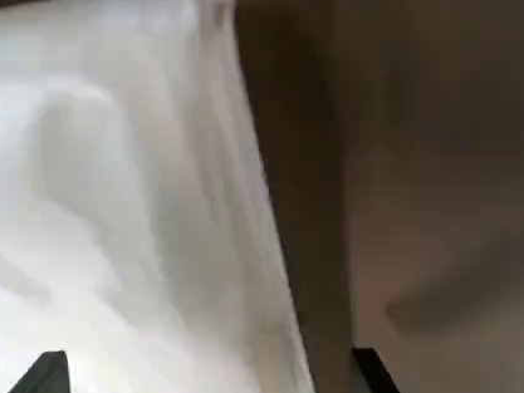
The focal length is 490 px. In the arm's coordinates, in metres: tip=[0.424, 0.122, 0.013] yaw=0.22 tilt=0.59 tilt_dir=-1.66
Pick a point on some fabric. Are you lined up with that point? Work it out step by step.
Fabric: at (50, 175)
Going straight down, the gripper lands at: (213, 353)
Error right in the image ≈ -0.040 m
Error up in the image ≈ 0.065 m
Image right, in the arm's axes = (cos(yaw), sin(yaw)) = (cos(0.22), sin(0.22)) = (0.976, 0.218)
Image up, in the arm's axes = (-sin(yaw), cos(yaw)) = (-0.218, 0.976)
Move = error right × image right + error up × image up = -0.040 × (0.976, 0.218) + 0.065 × (-0.218, 0.976) = (-0.053, 0.055) m
New position = tip + move = (0.424, 0.122) + (-0.053, 0.055) = (0.371, 0.177) m
Distance to move = √((-0.053)² + 0.055²) = 0.076 m
Lined up (within 0.02 m)? 0.076 ≥ 0.02, so no
